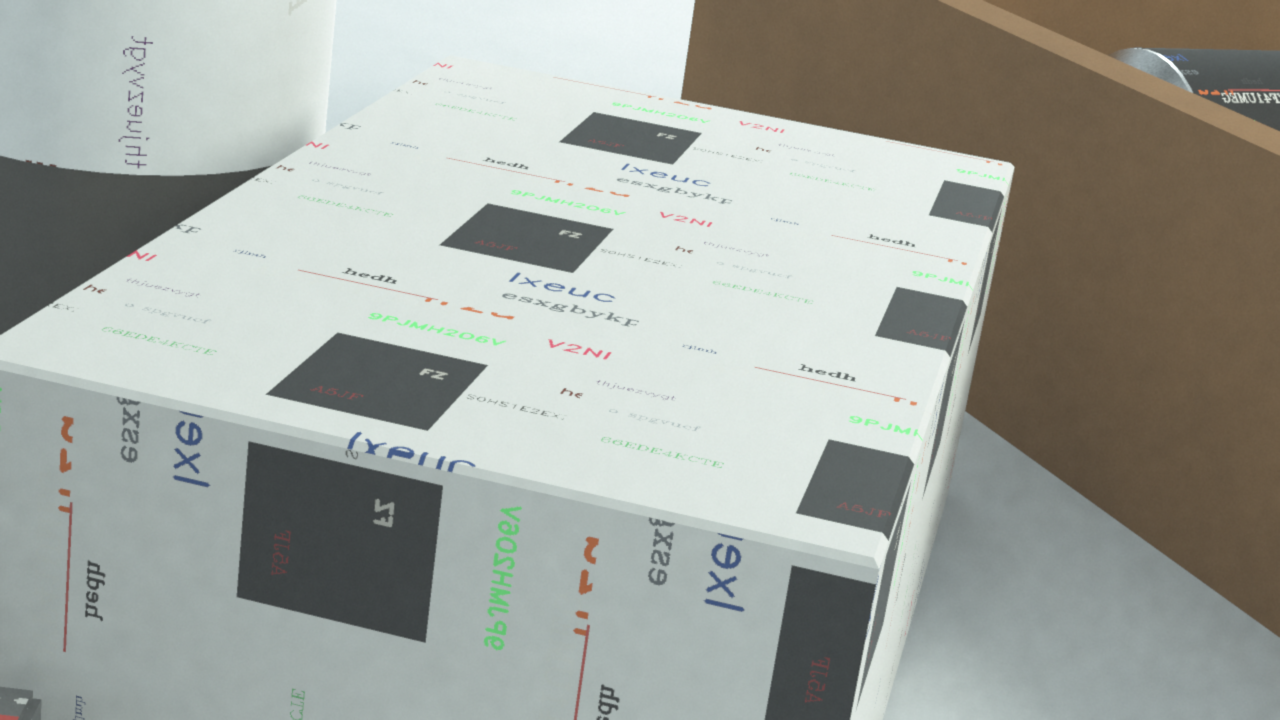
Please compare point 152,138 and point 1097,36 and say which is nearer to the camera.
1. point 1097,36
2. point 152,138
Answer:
2. point 152,138
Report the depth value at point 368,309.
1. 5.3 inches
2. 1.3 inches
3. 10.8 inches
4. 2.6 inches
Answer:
3. 10.8 inches
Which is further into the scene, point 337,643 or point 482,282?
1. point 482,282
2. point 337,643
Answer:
1. point 482,282
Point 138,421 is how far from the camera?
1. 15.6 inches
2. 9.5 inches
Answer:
2. 9.5 inches
